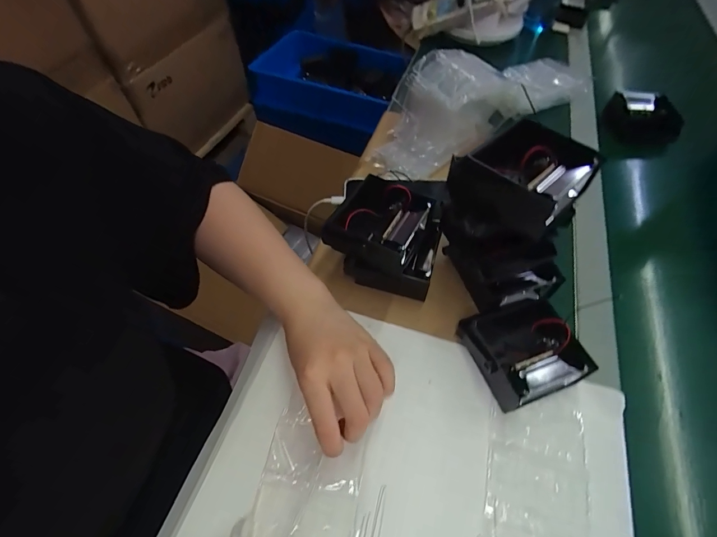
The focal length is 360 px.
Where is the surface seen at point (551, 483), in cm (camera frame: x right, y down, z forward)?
(16.2, 18.0, 29.7)

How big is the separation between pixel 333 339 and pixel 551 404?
218 millimetres

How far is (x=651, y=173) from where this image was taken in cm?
76.1

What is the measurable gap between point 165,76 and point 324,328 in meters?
1.57

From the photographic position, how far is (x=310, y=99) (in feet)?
3.04

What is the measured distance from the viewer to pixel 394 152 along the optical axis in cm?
53.4

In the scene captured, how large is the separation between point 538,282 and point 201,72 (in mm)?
1718

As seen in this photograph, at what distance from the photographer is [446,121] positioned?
50.0 cm

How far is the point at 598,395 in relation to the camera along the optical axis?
1.122 feet

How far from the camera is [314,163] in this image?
993 mm

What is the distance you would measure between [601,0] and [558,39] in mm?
414

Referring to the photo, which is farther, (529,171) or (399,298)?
(399,298)

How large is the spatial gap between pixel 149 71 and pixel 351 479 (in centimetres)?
164.7

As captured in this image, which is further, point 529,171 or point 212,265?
point 212,265

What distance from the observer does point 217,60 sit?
5.438 ft

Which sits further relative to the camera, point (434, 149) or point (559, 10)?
point (559, 10)

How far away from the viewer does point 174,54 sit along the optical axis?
1469mm

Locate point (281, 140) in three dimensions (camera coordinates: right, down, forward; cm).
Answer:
(-21.0, -35.3, 100.2)

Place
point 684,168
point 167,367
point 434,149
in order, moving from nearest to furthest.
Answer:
1. point 167,367
2. point 434,149
3. point 684,168

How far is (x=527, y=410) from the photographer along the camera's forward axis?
33.3 centimetres

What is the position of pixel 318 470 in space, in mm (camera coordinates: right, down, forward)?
(-32, 167, 301)

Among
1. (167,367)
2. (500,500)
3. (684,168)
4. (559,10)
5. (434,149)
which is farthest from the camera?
(559,10)

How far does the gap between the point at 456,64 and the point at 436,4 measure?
378 mm
